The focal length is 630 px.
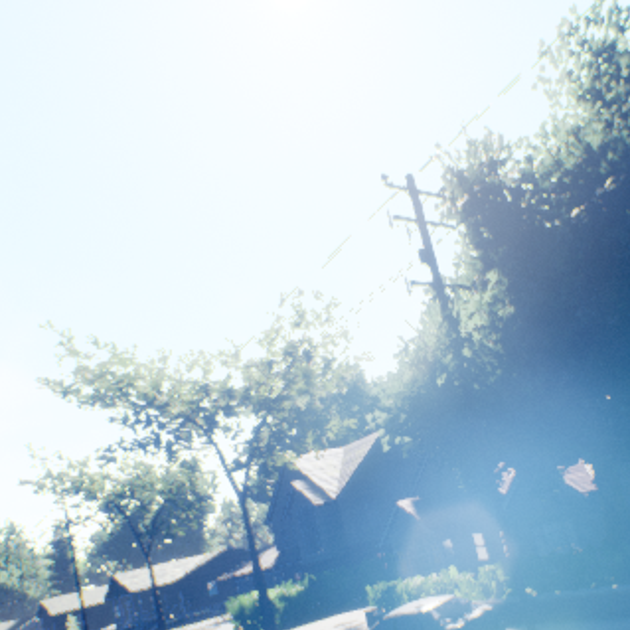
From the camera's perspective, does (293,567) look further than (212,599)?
No

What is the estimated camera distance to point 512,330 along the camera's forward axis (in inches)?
538

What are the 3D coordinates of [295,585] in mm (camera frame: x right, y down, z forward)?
(-1194, 15783, 35388)

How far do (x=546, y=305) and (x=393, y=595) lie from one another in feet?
48.9

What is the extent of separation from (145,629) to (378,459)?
30275 mm

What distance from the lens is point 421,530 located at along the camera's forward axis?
3330cm

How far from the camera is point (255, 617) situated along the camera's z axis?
32710 millimetres

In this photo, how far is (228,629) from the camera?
42789mm

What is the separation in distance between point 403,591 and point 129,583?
5165cm

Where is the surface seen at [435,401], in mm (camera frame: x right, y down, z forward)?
(3556, 2560, 18116)

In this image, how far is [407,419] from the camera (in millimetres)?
18369

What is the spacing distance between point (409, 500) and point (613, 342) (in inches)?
931

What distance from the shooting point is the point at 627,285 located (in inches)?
526

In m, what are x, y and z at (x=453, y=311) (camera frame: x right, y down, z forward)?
(3.10, -0.06, 13.96)

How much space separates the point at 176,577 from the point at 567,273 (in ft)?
207

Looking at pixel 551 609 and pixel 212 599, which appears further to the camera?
pixel 212 599

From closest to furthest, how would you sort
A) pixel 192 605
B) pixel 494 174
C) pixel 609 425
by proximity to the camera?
pixel 609 425
pixel 494 174
pixel 192 605

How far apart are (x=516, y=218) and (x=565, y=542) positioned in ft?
53.1

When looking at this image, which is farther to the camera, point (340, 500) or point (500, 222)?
point (340, 500)

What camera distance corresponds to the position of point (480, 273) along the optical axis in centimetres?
1843

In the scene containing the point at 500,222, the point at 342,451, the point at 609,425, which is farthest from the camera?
the point at 342,451

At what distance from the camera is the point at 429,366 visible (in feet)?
61.3

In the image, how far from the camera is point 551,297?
44.3ft
